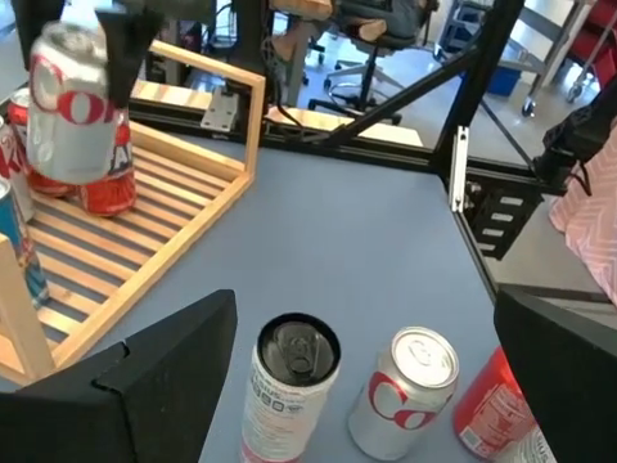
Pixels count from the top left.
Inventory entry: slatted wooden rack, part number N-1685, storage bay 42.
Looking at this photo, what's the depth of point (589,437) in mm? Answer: 71 millimeters.
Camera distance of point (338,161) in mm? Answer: 801 millimeters.
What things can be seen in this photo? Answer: There are drink cans, a slatted wooden rack, a blue-grey tabletop, black gripper parts, a black metal frame, an office chair and part of a person.
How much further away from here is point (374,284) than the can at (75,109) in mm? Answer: 214 millimeters.
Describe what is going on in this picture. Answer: Several drink cans stand on a blue-grey table, and more are in or above a slatted wooden rack on the left, where a dark gripper seems to be holding a silver one. Black gripper fingers reach in from the lower edges of the view. Behind the table are a black metal frame, an office chair and part of a seated person.
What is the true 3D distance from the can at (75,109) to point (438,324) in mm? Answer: 452 millimeters.
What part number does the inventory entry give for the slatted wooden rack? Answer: The part number is N-1685.
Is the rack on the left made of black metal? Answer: No, it's wooden.
